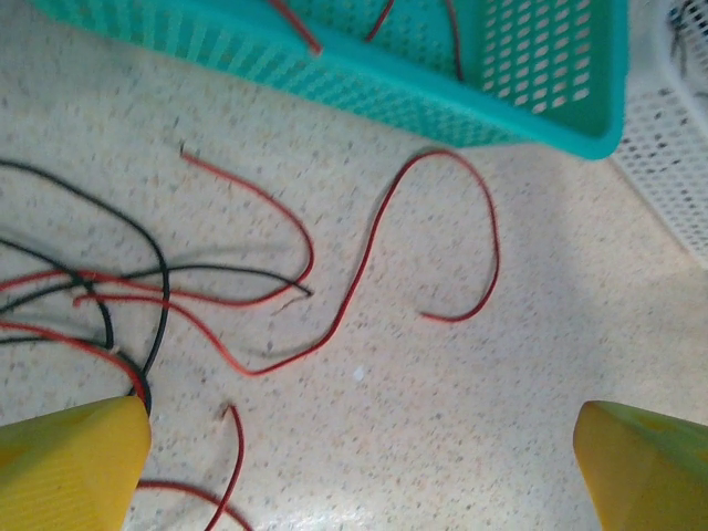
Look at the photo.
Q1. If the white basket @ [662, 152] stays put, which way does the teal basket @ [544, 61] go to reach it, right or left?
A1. right

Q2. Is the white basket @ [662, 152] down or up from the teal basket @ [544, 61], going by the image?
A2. down

